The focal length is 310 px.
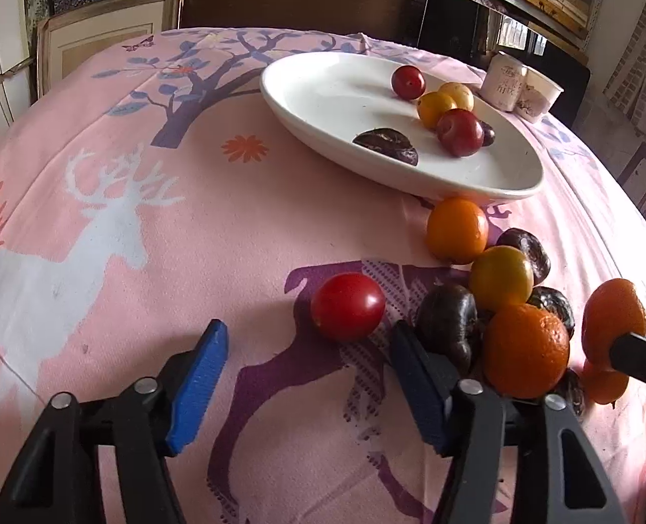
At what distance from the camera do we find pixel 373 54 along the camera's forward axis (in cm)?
41.0

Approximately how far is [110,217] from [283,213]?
102 mm

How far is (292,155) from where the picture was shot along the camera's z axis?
0.662 feet

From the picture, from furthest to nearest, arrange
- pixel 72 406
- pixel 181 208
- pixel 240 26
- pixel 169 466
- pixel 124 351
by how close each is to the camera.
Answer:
pixel 240 26, pixel 181 208, pixel 124 351, pixel 169 466, pixel 72 406

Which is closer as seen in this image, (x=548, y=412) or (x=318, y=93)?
(x=548, y=412)

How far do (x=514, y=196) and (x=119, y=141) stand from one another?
280mm

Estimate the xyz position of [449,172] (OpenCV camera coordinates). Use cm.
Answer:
(9.8, -6.8, 21.8)

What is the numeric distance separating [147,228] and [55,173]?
106 mm

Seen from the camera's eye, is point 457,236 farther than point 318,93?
No

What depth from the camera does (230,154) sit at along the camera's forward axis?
19.3cm

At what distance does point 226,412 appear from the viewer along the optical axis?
0.105m

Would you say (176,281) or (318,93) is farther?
(318,93)

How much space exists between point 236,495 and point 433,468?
7.9 centimetres

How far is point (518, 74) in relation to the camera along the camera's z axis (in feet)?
1.107

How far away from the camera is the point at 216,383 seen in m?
0.111

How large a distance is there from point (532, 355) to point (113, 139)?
291 mm

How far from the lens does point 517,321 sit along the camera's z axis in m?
0.103

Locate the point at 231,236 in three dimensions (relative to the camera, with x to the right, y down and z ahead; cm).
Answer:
(-4.7, -1.3, 15.4)

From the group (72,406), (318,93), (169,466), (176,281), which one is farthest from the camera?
(318,93)

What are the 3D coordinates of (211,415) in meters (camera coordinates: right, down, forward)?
(-0.042, 0.060, 0.103)

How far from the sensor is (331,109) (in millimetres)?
245

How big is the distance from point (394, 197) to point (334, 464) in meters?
0.157

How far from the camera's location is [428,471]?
0.331 ft
